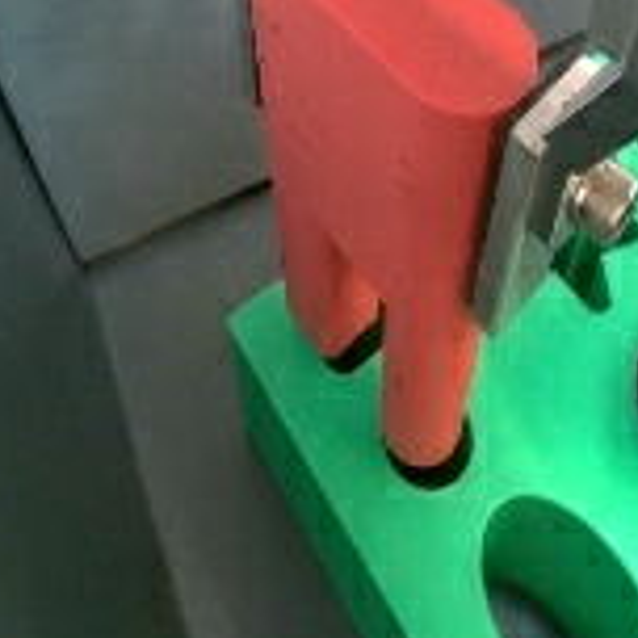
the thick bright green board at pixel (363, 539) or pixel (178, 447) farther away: pixel (178, 447)
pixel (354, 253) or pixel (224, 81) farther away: pixel (224, 81)
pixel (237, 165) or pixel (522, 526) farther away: pixel (237, 165)
